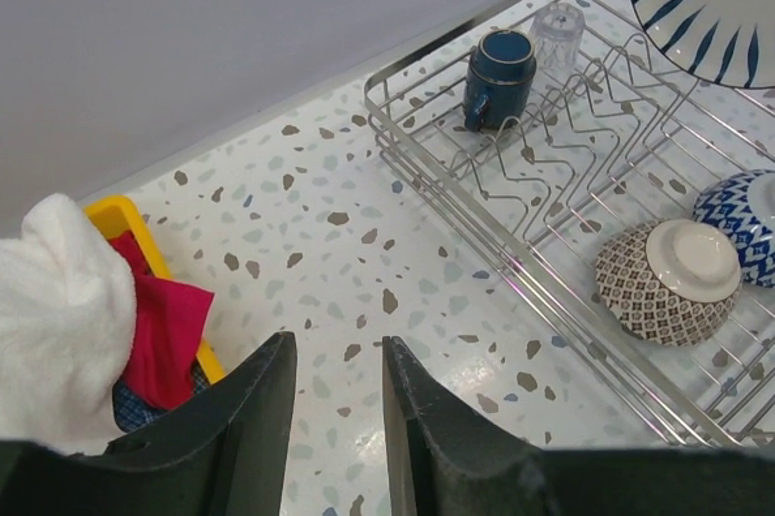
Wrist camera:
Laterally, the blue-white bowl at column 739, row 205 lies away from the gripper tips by 336 mm to the right.
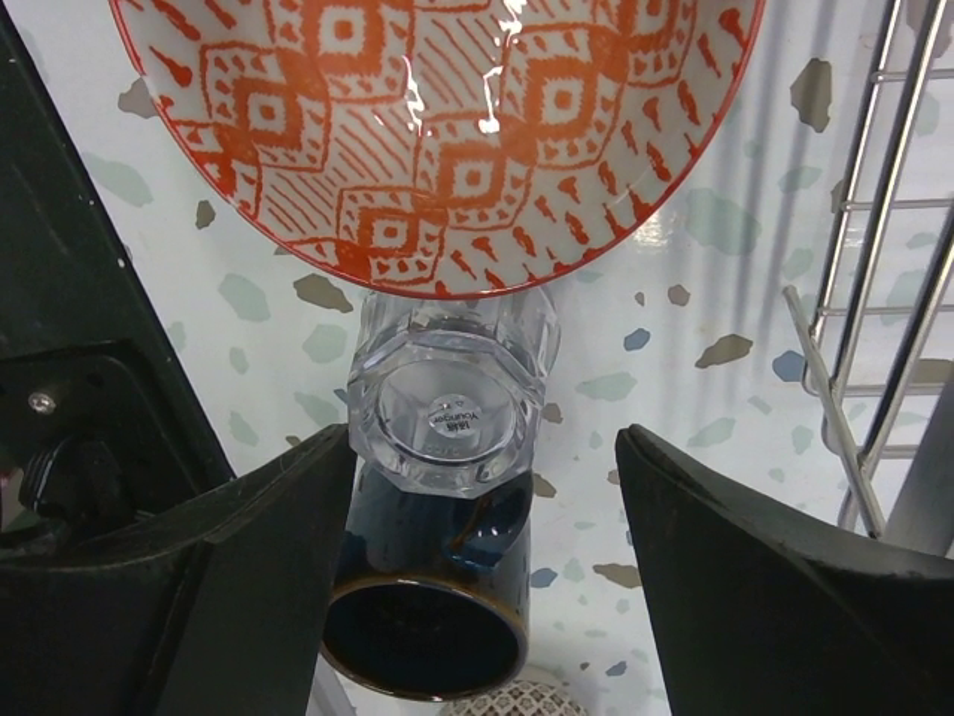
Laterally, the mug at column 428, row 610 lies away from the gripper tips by 18 mm to the left.
